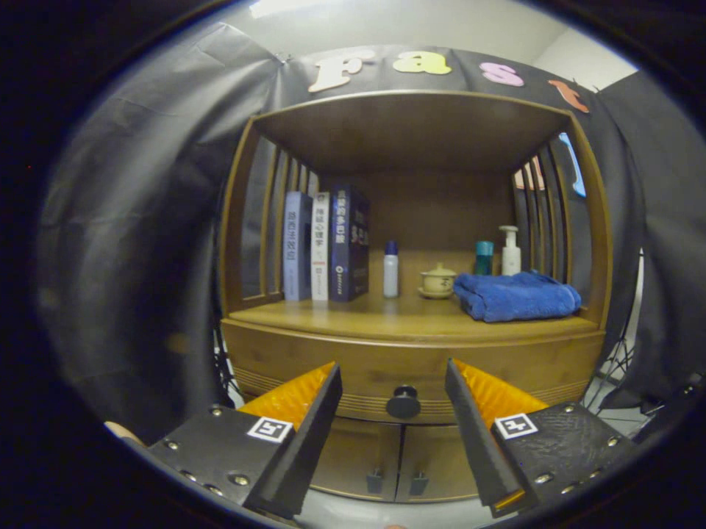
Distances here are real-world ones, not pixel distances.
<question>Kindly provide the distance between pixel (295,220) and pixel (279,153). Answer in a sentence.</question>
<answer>A straight line from pixel (295,220) to pixel (279,153) would be 16.8 cm long.</answer>
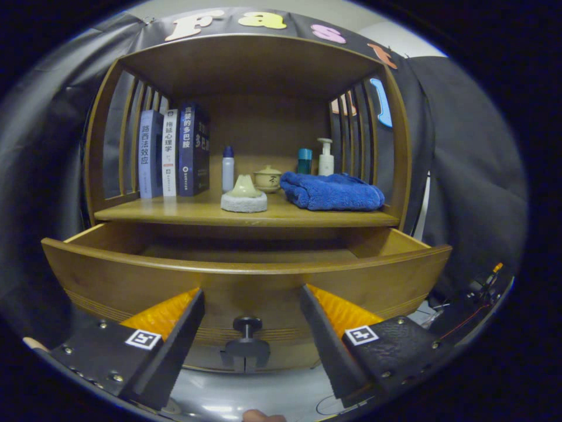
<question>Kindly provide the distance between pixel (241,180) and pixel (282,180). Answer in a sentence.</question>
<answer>A straight line from pixel (241,180) to pixel (282,180) would be 15.9 cm long.</answer>
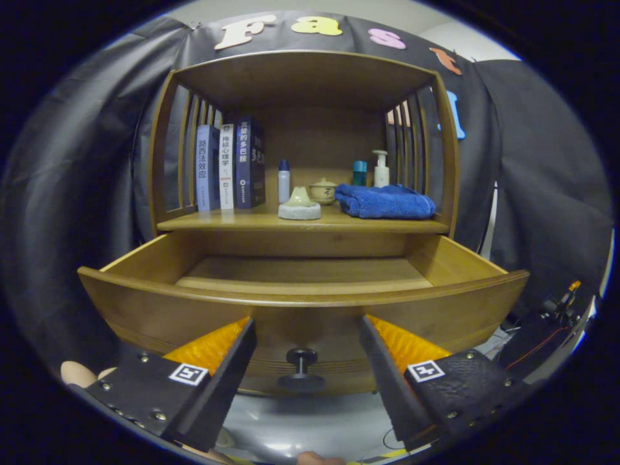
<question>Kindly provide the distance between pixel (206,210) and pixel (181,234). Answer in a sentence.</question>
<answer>A straight line from pixel (206,210) to pixel (181,234) would be 12.5 cm long.</answer>
